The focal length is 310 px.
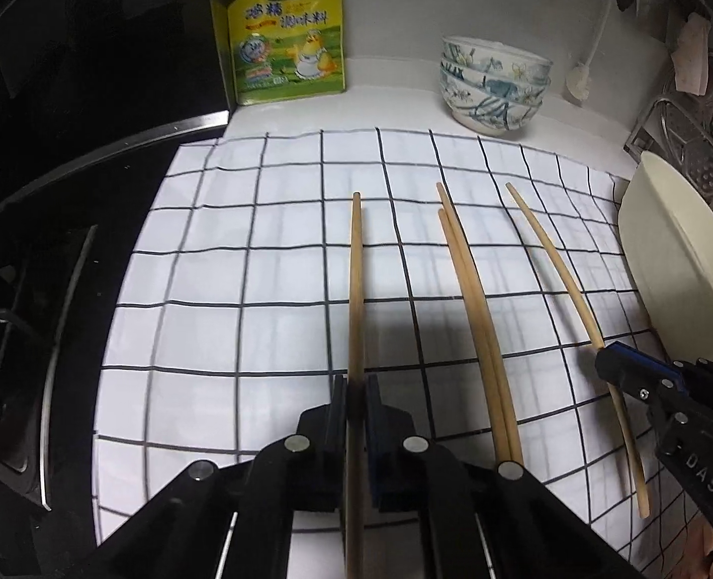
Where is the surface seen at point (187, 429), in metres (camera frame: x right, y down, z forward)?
(-0.083, 0.067, 0.122)

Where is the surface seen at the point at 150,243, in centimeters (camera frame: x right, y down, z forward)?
(-13.8, -3.3, 17.3)

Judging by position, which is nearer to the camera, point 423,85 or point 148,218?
point 148,218

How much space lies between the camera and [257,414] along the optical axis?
13.4cm

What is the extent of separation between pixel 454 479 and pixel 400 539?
0.273ft

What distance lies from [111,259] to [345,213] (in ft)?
0.596

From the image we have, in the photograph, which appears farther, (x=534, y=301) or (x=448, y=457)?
(x=534, y=301)

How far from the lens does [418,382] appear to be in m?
0.149

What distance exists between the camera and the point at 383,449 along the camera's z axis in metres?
0.075

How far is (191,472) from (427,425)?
0.363 feet

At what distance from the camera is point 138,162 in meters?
0.243

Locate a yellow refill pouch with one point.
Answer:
[285,35]

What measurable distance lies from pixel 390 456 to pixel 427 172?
21.3cm

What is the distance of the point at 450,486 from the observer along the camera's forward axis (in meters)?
0.059

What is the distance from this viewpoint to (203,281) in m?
0.165

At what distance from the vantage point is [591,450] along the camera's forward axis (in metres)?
0.127

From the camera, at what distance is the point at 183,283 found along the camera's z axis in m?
0.163

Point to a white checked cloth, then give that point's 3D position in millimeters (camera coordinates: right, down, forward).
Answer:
[275, 281], at (-46, -5, 172)
